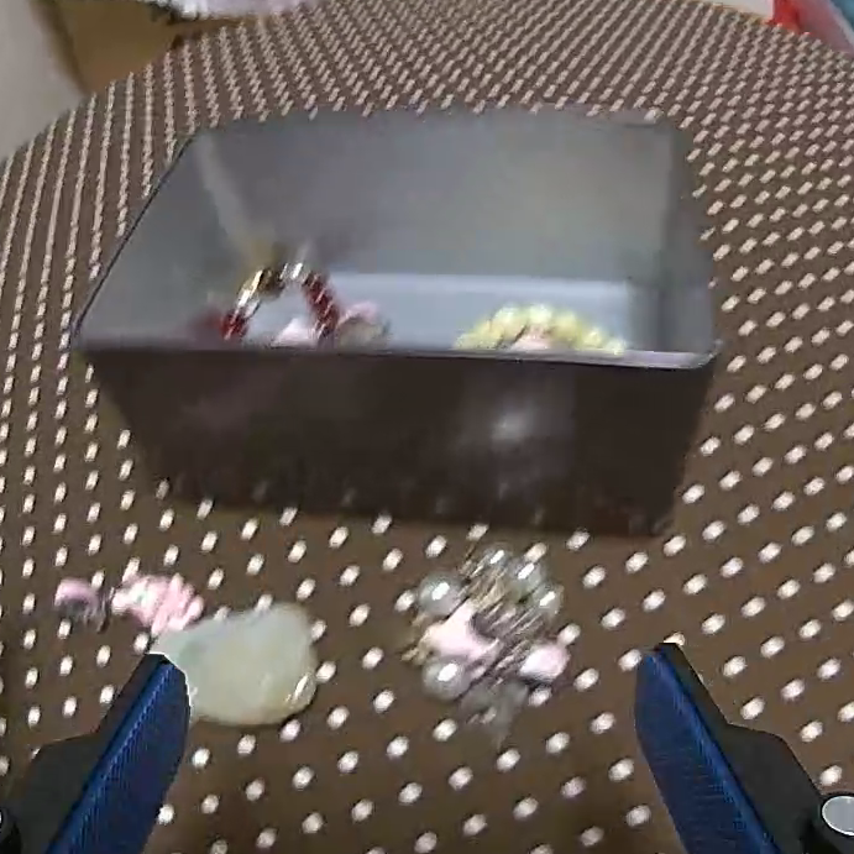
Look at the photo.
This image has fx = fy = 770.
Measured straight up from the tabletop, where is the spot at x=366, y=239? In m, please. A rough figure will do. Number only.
0.02

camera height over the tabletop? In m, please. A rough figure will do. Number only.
0.18

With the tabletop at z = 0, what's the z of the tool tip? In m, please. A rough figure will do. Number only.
0.05

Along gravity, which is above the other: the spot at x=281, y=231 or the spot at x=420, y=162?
spot at x=420, y=162

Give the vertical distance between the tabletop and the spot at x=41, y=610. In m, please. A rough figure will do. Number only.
0.00

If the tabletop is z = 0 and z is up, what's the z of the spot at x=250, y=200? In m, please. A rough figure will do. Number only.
0.04

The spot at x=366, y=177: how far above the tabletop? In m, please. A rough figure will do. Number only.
0.04

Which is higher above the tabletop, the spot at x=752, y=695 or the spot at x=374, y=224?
spot at x=374, y=224

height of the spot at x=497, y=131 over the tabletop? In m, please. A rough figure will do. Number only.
0.06

